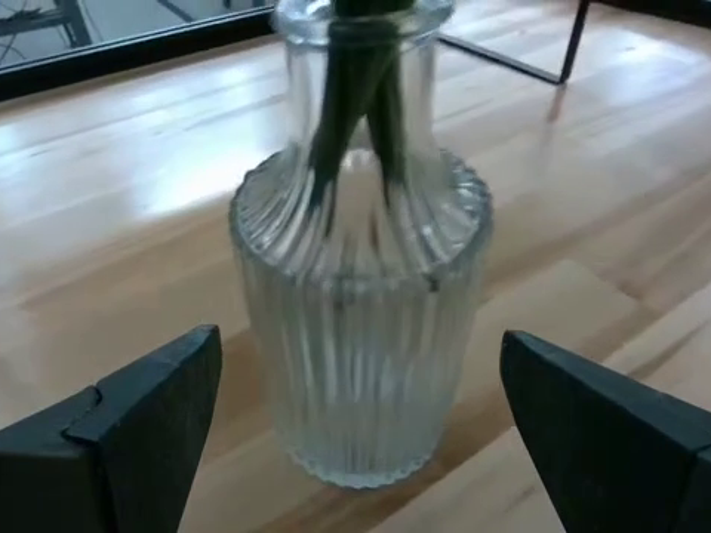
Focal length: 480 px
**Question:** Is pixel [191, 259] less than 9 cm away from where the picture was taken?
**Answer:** No

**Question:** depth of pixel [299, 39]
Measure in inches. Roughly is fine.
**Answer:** Roughly 3 in from the viewpoint.

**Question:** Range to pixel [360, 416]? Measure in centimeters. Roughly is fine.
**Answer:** It's roughly 12 cm from the lens.

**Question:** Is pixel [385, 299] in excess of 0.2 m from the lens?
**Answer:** No

